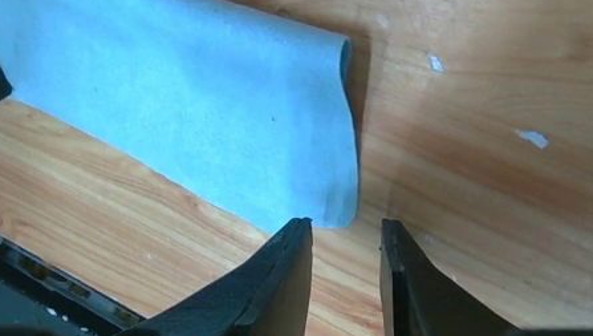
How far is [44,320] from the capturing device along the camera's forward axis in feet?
0.980

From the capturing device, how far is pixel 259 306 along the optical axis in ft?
0.296

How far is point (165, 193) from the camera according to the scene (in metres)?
0.195

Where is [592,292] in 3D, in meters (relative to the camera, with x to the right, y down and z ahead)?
(0.069, 0.029, 0.126)

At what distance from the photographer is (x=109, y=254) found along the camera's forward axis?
23.2cm

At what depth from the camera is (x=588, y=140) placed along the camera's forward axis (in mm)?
110

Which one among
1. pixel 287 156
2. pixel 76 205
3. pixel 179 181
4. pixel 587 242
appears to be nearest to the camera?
pixel 587 242

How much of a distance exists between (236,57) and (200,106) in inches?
1.01

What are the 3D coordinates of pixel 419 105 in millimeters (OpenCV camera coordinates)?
(28, -14, 127)

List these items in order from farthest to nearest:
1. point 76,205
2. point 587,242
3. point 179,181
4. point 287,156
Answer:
point 76,205 > point 179,181 > point 287,156 > point 587,242

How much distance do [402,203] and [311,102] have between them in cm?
3.5

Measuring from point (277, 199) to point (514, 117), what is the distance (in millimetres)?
70

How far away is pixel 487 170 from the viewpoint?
0.126m

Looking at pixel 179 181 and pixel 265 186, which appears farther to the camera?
pixel 179 181

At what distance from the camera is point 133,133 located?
0.183 meters

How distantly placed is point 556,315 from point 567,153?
4.5 centimetres

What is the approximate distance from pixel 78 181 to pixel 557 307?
168 mm

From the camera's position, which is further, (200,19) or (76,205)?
(76,205)

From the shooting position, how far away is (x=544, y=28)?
10.5cm

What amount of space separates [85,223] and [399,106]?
5.86 inches

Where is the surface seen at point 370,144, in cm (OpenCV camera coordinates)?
(1.9, -0.6, 14.0)

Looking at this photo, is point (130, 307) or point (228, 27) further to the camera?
point (130, 307)

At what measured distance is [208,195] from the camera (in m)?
0.179
